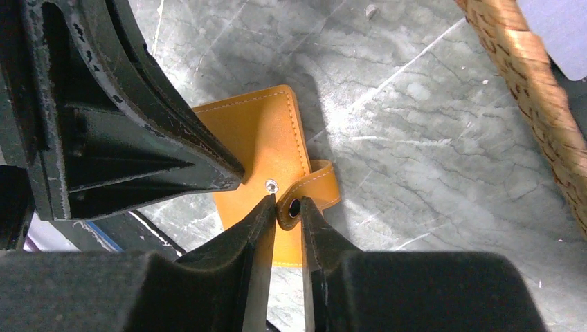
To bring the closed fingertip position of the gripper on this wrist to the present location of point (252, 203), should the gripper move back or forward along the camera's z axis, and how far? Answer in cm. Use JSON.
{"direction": "forward", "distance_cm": 3.0}

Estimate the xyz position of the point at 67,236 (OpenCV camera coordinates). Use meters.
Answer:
(-0.268, 0.083, 0.344)

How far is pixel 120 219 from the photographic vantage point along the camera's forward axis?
0.287 m

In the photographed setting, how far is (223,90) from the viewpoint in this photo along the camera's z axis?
180 mm

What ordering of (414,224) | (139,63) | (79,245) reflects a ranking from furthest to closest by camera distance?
(79,245) → (414,224) → (139,63)

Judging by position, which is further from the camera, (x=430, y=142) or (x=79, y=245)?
(x=79, y=245)

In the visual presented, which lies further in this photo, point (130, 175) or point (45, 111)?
point (130, 175)

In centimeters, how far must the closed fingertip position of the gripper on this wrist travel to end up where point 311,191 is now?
1.4

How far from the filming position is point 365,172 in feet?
0.521

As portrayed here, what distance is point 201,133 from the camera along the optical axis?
13.9 centimetres

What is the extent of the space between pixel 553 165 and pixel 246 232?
99 mm

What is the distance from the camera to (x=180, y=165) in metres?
0.137

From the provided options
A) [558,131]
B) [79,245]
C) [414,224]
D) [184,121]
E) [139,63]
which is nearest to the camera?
[558,131]

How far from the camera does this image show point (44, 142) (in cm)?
9.0

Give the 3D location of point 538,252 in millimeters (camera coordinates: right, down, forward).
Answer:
(109, 40, 135)

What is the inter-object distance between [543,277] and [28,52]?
20.6cm

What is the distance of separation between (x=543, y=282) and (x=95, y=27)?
198 millimetres

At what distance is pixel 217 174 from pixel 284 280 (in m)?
0.105

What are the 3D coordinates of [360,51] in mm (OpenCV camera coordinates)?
(29, -52, 139)

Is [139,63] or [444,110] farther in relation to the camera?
[444,110]

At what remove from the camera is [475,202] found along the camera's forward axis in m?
0.139

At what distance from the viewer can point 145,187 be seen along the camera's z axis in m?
0.144

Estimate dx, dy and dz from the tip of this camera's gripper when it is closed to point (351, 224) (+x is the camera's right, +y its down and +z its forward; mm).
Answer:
(36, 16, 24)

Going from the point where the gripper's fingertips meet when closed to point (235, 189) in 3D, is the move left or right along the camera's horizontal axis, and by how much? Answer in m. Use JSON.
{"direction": "left", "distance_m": 0.031}

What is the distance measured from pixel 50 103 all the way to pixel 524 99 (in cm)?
13.3

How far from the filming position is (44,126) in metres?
0.086

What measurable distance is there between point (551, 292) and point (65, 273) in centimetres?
18.5
